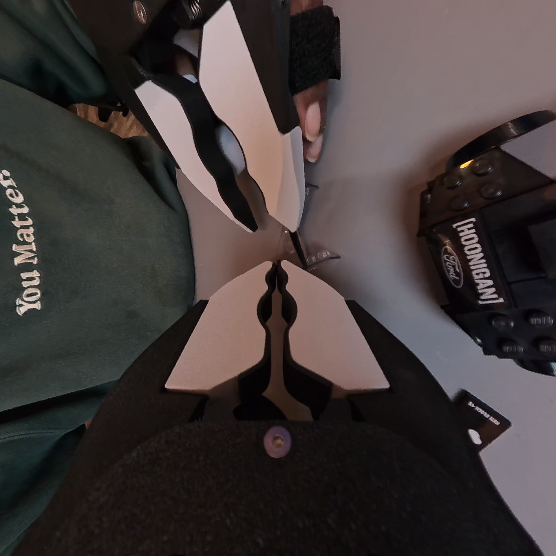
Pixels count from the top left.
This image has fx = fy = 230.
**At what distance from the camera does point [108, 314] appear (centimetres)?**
23.9

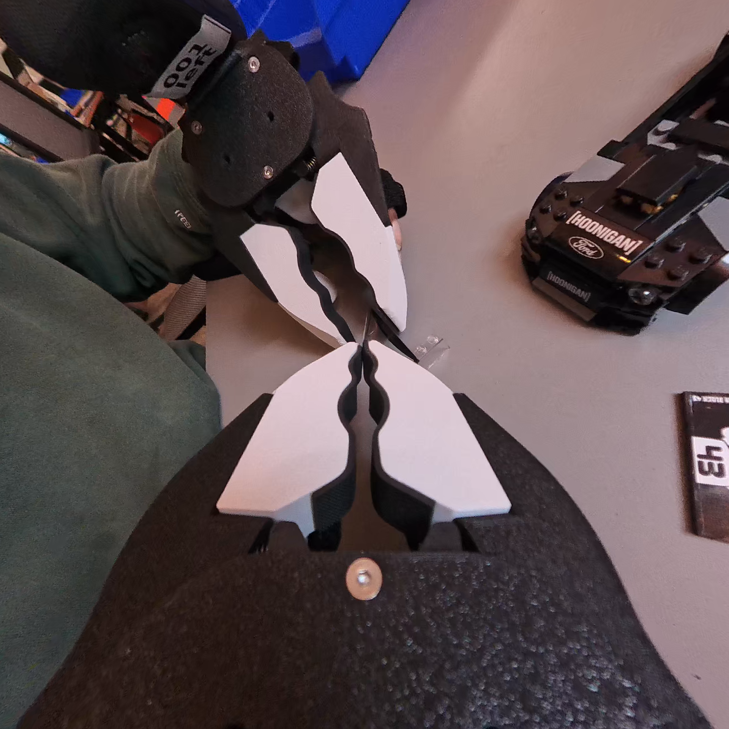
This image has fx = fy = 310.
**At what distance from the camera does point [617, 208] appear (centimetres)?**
11.8

